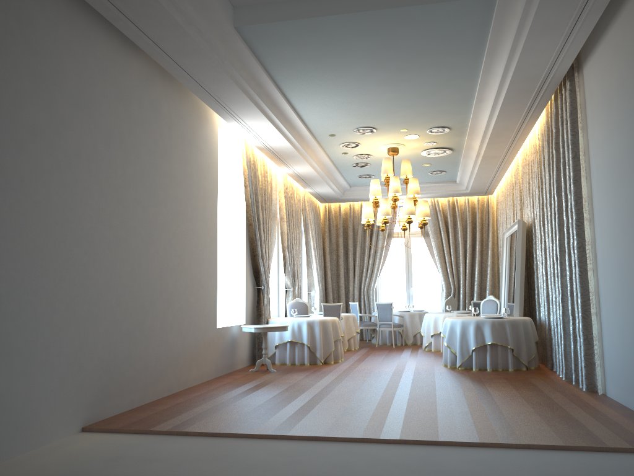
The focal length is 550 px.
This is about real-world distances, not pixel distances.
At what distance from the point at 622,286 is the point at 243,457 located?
4.37 meters

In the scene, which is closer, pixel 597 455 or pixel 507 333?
pixel 597 455

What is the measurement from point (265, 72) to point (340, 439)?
496 cm

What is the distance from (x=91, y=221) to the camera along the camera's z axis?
18.3 feet

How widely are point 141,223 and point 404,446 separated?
3.92 m

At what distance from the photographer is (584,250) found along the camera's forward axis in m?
7.10

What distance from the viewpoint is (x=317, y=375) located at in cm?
865

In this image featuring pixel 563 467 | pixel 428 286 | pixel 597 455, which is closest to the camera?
pixel 563 467

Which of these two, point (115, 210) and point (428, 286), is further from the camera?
point (428, 286)

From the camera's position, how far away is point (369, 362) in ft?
34.1

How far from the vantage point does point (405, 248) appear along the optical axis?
16362 mm

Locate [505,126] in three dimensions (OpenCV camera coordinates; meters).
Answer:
(3.19, -1.88, 9.30)

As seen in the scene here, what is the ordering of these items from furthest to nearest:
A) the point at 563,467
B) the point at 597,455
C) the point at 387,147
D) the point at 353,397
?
the point at 387,147 > the point at 353,397 > the point at 597,455 > the point at 563,467

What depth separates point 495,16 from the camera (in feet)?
19.9

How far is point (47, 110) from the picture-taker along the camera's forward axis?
16.3 feet

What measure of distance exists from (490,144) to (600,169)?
392 centimetres

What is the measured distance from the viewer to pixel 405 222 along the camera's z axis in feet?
38.1

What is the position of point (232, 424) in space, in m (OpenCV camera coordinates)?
(-0.82, 1.81, 5.33)

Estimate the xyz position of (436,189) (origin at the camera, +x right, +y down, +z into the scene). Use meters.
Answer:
(3.29, -1.32, 15.16)

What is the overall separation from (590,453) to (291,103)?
21.1ft

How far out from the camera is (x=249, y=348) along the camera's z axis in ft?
33.7

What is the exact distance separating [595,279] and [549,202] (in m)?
2.12
